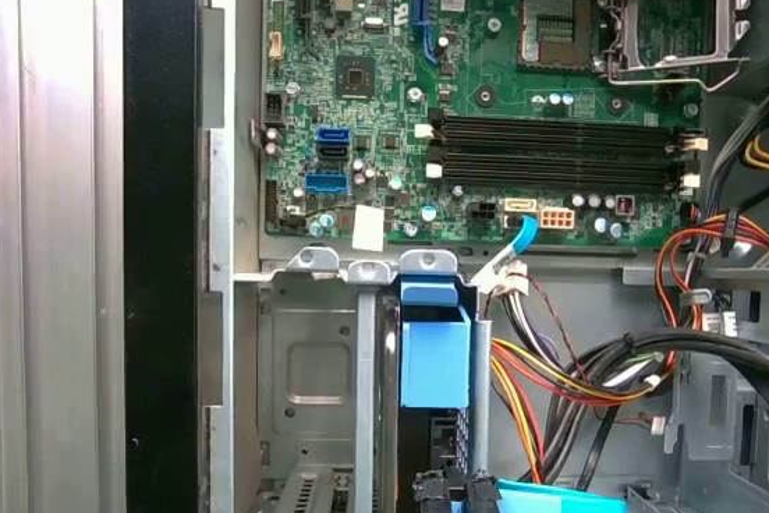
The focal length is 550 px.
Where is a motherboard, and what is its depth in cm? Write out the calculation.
Pixel: (439, 99)
Opposite edges: (265, 102), (701, 106)
Size in pixels = √((701 − 265)² + (106 − 102)²) = 436 px
Actual size ≈ 24.2 cm
Depth = focal length × actual size ÷ size in pixels = 550 × 24.2 ÷ 436 = 30.5 cm
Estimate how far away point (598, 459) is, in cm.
32.3
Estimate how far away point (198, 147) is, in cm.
14.4
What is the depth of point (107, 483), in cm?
31.5
